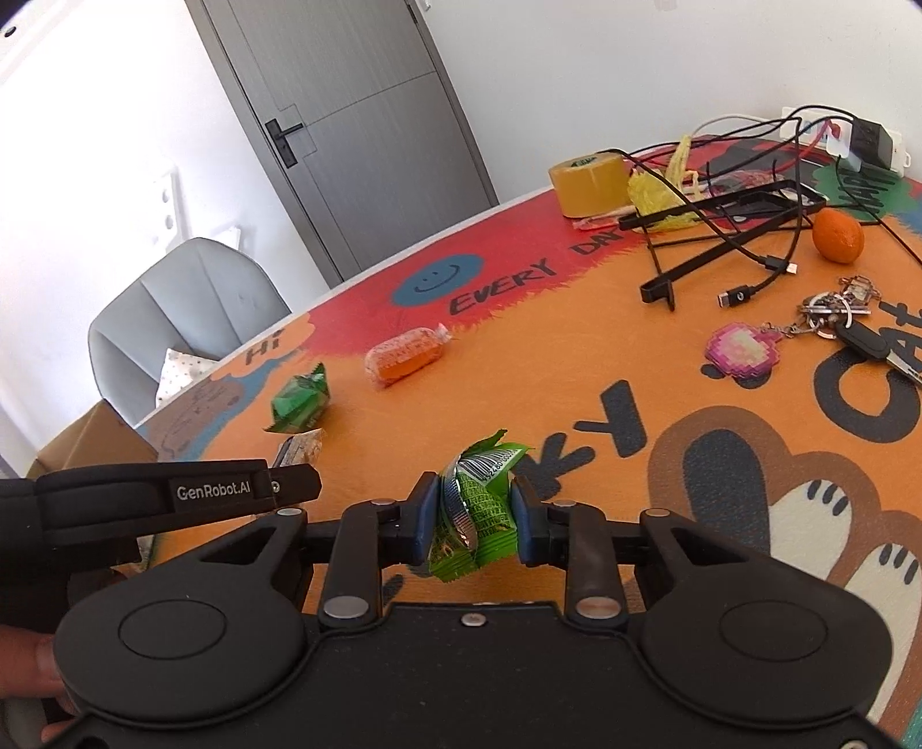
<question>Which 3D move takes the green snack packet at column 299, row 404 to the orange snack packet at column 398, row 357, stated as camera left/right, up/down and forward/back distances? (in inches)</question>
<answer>Right: 2.5 inches, up: 1.2 inches, forward: 0.9 inches.</answer>
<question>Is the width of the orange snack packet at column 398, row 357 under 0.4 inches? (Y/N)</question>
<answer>N.</answer>
